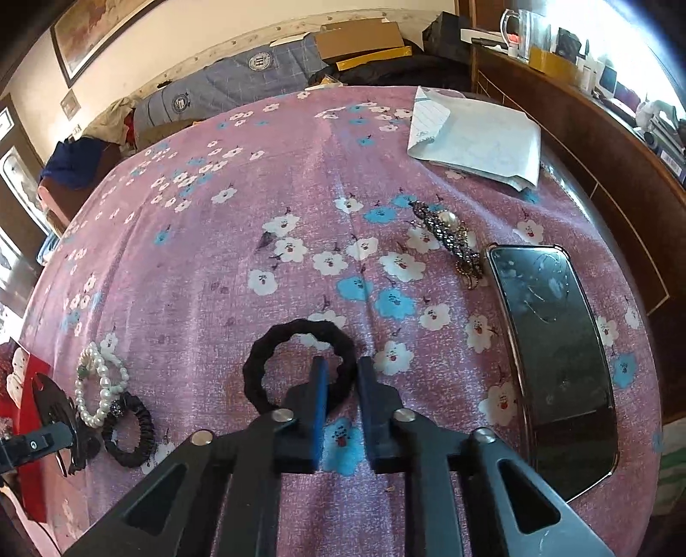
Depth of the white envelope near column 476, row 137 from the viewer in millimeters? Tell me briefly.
210 mm from the camera.

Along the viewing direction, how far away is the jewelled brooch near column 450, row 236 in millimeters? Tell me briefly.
Roughly 156 mm from the viewpoint.

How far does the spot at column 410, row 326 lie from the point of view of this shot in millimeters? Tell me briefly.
Estimated at 136 mm.

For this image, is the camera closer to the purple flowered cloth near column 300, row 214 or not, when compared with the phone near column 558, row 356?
No.

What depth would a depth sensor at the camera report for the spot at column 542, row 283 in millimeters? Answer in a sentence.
It's 126 mm away.

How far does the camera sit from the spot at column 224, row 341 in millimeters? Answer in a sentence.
I'd say 148 mm.

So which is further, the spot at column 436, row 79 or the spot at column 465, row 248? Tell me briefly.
The spot at column 436, row 79, by depth.

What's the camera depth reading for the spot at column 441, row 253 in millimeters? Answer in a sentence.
It's roughly 156 mm from the lens.

